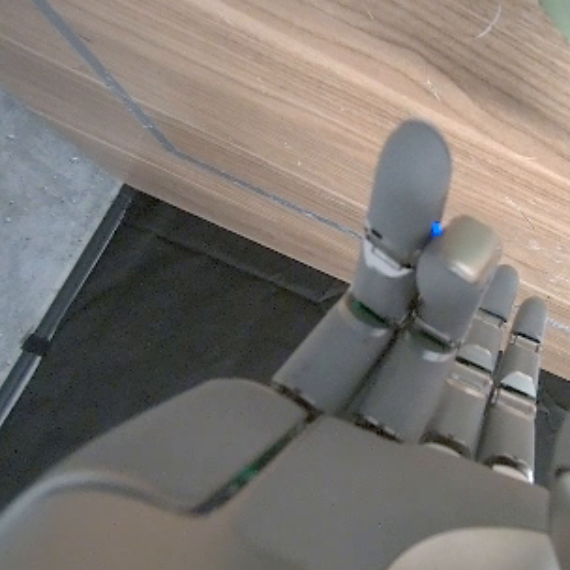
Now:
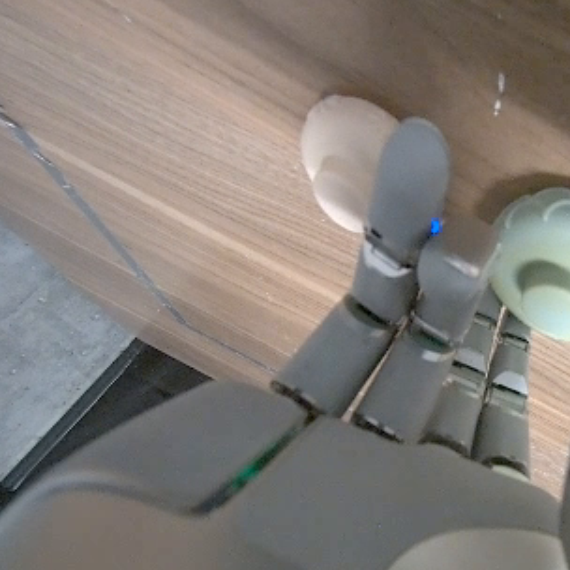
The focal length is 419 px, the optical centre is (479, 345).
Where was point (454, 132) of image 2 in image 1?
out of view
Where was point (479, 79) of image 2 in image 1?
out of view
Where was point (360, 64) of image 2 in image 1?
out of view
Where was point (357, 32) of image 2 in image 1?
out of view
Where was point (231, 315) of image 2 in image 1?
[224, 127]
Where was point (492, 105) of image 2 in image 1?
out of view
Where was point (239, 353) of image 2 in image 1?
[238, 182]
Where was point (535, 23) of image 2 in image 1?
out of view
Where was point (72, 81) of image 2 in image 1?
out of view
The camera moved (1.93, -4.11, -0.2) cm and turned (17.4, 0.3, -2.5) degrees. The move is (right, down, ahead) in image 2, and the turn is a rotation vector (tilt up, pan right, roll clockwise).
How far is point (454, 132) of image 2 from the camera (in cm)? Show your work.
In image 1: out of view, so can't triangulate
Depth by eye ≈ 14.1 cm
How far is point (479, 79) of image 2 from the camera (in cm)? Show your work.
In image 1: out of view, so can't triangulate
Depth by eye ≈ 12.4 cm
